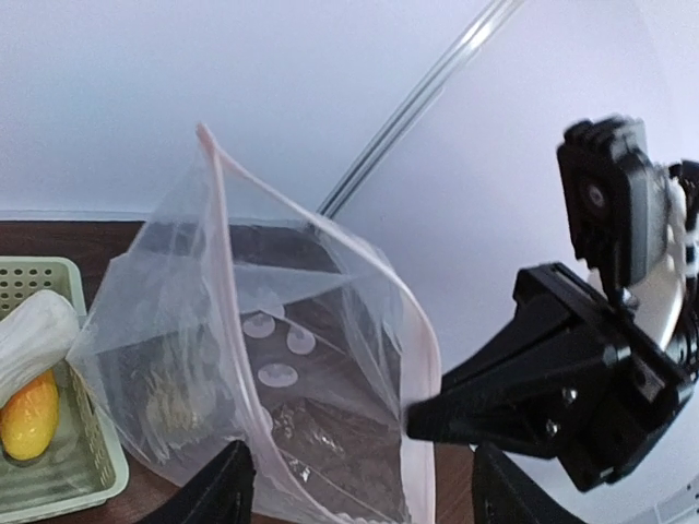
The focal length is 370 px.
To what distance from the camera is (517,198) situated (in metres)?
0.583

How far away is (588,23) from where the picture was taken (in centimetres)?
47.0

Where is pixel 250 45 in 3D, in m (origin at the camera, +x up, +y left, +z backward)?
(0.292, 0.138, -0.395)

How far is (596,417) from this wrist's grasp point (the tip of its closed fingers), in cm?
10.5

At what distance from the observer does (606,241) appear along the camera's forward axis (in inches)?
4.09

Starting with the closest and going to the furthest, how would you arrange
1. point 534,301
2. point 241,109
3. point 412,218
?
1. point 534,301
2. point 241,109
3. point 412,218

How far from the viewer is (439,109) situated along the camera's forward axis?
2.140ft

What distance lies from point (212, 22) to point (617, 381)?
48.8cm

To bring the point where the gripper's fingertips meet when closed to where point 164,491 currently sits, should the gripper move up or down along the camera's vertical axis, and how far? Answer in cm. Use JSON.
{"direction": "down", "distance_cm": 14.1}

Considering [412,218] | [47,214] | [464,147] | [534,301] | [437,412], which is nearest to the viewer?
[437,412]

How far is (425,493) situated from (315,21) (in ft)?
1.738

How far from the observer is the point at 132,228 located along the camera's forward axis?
441mm

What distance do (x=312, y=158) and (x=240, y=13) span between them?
1.044 ft

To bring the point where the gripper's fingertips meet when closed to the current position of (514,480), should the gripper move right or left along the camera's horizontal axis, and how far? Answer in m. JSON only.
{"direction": "right", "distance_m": 0.034}

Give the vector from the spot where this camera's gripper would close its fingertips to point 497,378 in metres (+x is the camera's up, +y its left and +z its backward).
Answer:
(0.016, -0.048, -0.027)

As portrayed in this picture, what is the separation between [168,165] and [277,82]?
196 mm

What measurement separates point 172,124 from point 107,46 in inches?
5.74

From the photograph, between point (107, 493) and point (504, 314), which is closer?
point (107, 493)

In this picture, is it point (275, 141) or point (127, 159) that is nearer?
point (127, 159)

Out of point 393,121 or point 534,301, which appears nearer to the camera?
point 534,301

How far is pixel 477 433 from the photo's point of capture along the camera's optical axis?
5.15 inches

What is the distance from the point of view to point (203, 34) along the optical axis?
1.132 ft

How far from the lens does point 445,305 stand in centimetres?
66.6

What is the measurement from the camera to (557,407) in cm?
12.7

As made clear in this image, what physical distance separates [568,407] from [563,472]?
601 millimetres

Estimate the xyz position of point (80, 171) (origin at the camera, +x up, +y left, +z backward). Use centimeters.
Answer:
(13.0, 35.7, -36.6)

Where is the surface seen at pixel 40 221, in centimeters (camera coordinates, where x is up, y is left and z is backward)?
(6.6, 39.9, -33.9)
